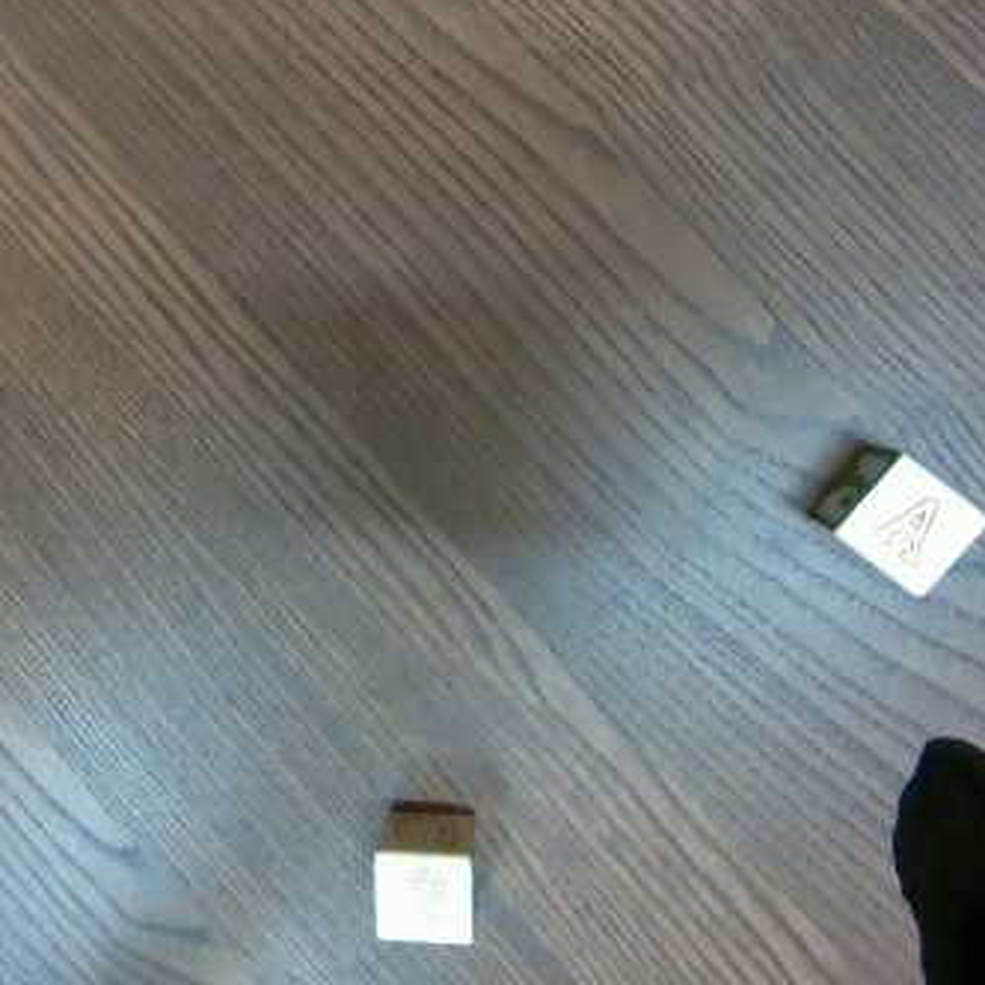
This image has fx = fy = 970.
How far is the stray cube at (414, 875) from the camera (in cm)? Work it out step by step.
Actual size ~ 3.0 cm
Opposite edges: (375, 875), (470, 875)
Size in pixels = 470 - 375 = 95 px
Distance = focal length * actual size / size in pixels = 970 * 3.0 / 95 = 30.6 cm
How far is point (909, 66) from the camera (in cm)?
28.5
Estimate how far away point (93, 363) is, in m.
0.33
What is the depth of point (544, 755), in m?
0.32
